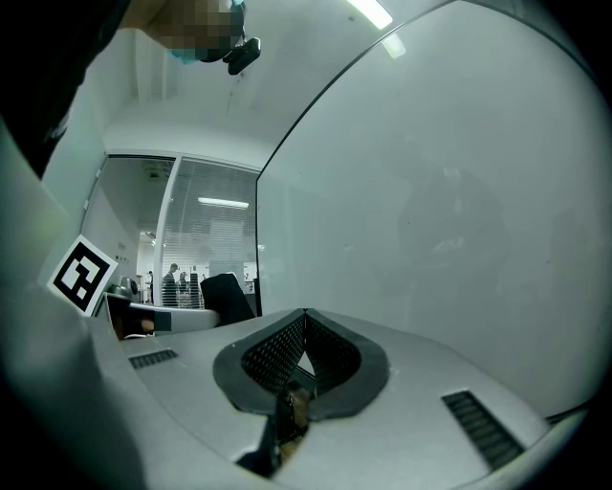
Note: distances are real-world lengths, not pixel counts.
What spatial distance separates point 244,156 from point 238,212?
29.18 inches

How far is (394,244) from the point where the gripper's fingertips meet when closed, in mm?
164

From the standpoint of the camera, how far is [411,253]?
0.558 feet

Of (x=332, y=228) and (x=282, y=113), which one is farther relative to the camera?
(x=282, y=113)

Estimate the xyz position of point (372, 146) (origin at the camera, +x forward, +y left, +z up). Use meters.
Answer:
(0.222, -0.119, 0.169)

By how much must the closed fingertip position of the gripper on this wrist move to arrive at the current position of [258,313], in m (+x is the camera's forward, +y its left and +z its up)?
(0.495, 0.214, -0.282)

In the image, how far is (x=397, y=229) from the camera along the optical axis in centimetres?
18.8

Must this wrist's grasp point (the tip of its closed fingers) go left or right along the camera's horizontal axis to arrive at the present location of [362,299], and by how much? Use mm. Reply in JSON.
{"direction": "right", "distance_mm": 101}

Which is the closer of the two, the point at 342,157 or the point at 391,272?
the point at 391,272

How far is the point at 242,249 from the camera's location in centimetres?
127.9

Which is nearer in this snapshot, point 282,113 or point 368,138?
point 368,138

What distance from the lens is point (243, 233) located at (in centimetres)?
132.3

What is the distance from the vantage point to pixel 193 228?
105.6 cm

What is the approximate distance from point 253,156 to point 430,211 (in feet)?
6.273

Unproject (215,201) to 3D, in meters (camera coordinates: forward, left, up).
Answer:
(1.224, 0.873, 0.372)

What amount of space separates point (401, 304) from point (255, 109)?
2.569m

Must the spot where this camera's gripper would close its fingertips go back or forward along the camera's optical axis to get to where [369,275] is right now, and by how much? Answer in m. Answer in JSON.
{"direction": "forward", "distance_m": 0.111}

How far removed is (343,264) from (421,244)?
13.5cm

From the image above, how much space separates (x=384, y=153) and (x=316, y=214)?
0.191 m

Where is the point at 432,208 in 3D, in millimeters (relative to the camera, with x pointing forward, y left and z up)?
(150, -163, 42)

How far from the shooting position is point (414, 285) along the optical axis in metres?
0.162

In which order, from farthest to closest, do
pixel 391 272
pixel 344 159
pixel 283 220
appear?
pixel 283 220
pixel 344 159
pixel 391 272

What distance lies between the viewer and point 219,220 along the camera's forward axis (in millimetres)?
1212

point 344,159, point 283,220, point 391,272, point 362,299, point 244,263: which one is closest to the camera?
point 391,272

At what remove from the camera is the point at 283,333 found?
0.077m

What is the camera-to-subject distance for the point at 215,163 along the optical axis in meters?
1.283

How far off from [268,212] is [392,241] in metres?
0.491
